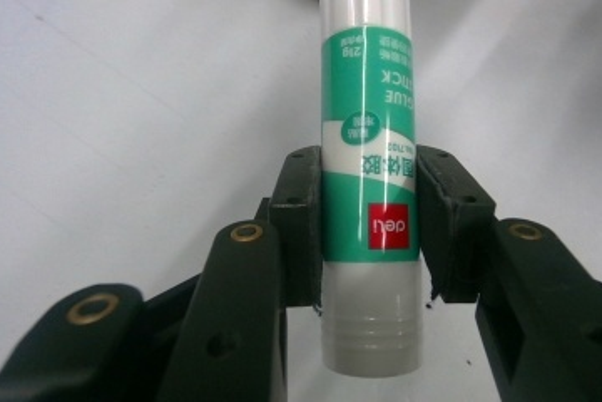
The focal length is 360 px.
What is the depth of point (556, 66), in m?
0.165
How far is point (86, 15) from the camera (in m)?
0.150
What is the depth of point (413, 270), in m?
0.084
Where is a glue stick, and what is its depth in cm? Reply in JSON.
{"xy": [370, 325], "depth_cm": 8.0}
